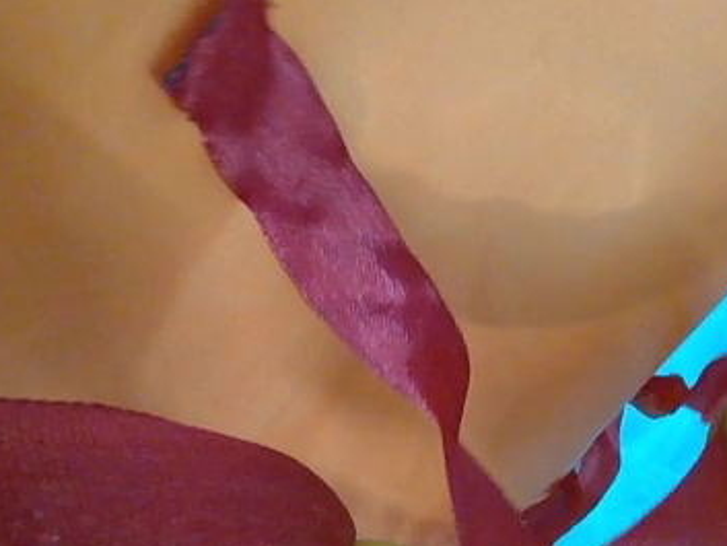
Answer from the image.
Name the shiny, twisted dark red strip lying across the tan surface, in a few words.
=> A satin ribbon
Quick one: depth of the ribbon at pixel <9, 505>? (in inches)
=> In camera coordinates, the ribbon at pixel <9, 505> has a depth of 2.8 inches.
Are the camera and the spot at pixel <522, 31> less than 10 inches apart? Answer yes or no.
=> Yes.
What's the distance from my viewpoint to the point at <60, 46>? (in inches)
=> The estimated depth of the point at <60, 46> from the camera is 4.2 inches.
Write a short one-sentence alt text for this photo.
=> A twisted dark red ribbon lies over a smooth orange-tan surface, with a patch of bright blue at the right.
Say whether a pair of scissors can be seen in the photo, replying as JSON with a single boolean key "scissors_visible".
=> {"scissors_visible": false}
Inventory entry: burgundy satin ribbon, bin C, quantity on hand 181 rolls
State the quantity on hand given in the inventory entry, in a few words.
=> 181 rolls
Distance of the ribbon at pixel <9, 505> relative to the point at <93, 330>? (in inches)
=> distance from the point at <93, 330> to the ribbon at pixel <9, 505> is roughly 2.3 inches
